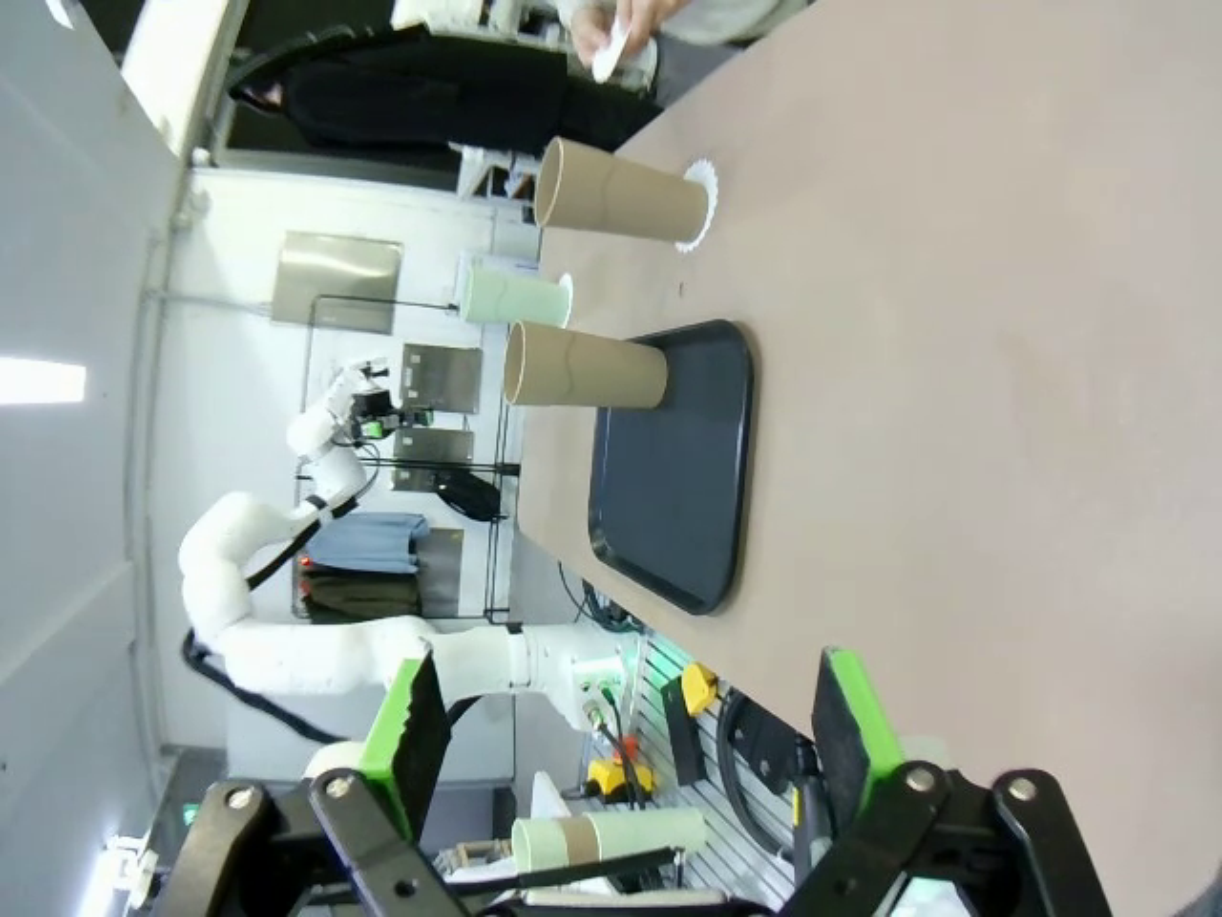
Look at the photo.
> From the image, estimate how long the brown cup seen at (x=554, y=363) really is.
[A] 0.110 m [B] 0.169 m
B
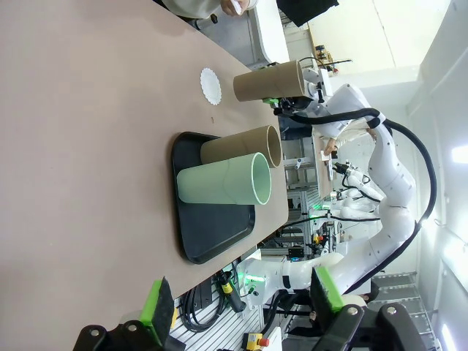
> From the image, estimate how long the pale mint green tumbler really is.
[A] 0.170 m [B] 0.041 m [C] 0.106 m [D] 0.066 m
A
